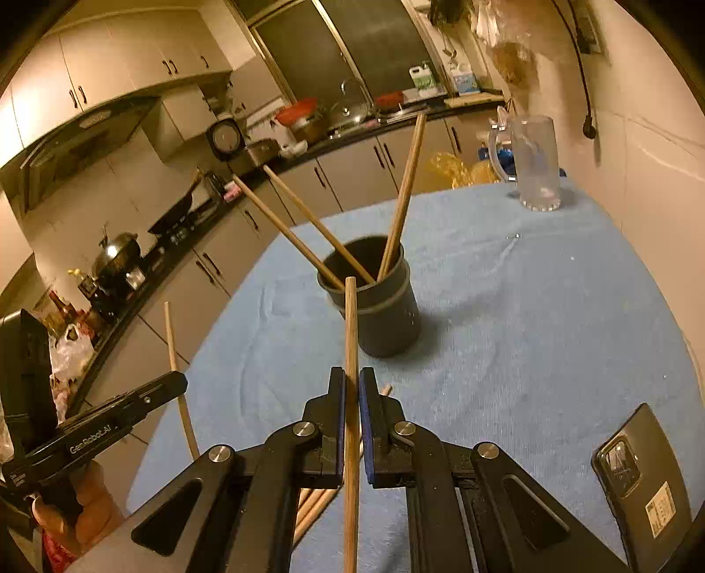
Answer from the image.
What's the depth to point 280,140? Answer in a sentence.
Answer:
The distance between the camera and point 280,140 comes out to 1.776 metres.
how far away is point 525,460 from the camera in this shot
Tell me briefly.
Answer:
The depth at point 525,460 is 0.147 metres.
How far does point 435,85 sit from point 525,460? Tell me briefly.
Answer:
The Euclidean distance from point 525,460 to point 435,85 measures 1.974 metres.
